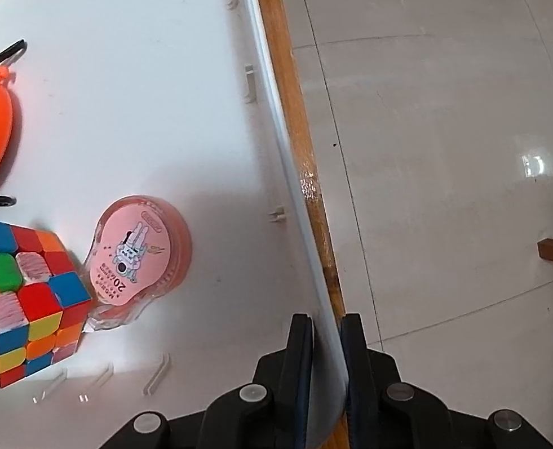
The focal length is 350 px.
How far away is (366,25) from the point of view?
0.82 metres

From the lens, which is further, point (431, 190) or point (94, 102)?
point (431, 190)

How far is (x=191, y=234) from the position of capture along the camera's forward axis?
170mm

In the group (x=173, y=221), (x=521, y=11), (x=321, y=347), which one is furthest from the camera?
(x=521, y=11)

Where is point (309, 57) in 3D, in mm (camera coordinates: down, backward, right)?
(-437, -833, 74)

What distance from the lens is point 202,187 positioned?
0.556ft

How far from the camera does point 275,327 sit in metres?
0.17

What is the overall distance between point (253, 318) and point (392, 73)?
852 millimetres

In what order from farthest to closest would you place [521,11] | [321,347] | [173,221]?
[521,11], [173,221], [321,347]

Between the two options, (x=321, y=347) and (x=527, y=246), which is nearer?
(x=321, y=347)

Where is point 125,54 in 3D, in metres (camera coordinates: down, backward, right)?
(-0.096, -0.170, -0.089)

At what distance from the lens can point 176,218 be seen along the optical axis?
0.16 m

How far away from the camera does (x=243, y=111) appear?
6.59 inches

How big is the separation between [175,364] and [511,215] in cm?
96.6

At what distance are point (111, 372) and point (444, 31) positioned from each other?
1076 millimetres

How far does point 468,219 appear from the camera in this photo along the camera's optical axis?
0.82 meters

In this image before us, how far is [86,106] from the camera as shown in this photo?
0.17 meters

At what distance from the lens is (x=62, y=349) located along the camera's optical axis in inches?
5.89

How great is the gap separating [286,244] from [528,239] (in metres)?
0.97

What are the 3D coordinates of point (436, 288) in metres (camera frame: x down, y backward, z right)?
(0.167, -0.830, 0.412)

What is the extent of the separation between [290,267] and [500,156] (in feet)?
3.02

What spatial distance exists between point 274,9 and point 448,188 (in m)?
0.80
